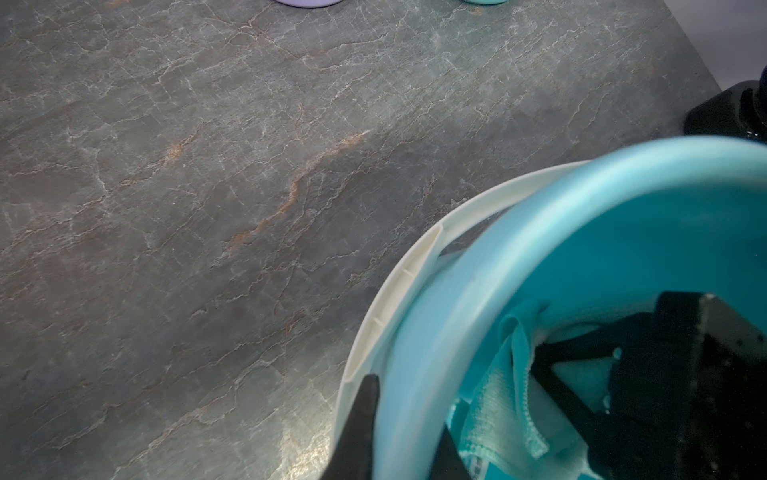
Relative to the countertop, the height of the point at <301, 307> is 0.000 m.
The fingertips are 0.154 m off the countertop.
